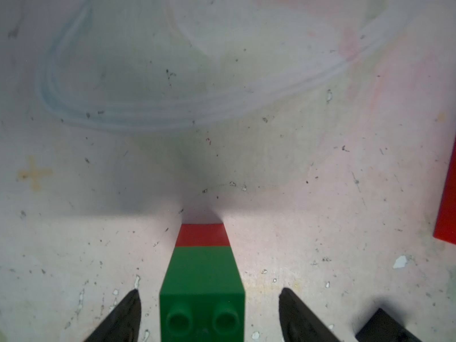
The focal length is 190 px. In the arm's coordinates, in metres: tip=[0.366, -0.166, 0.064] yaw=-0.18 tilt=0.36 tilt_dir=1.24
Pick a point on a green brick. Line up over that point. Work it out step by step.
Green brick: at (202, 282)
Spot straight below the gripper: (209, 291)
Offset right in the picture ≈ -0.004 m
Offset up in the picture ≈ 0.017 m
Picture right, in the arm's axes = (cos(yaw), sin(yaw)) = (cos(-0.18), sin(-0.18)) = (0.984, -0.179)
Picture up, in the arm's axes = (-sin(yaw), cos(yaw)) = (0.179, 0.984)
Move = offset right × picture right + offset up × picture up = -0.004 × (0.984, -0.179) + 0.017 × (0.179, 0.984) = (-0.001, 0.017) m
Goal = tip + move = (0.366, -0.166) + (-0.001, 0.017) = (0.365, -0.149) m
Distance to move = √((-0.001)² + 0.017²) = 0.017 m
Already lined up (within 0.02 m)? 0.017 < 0.02, so yes
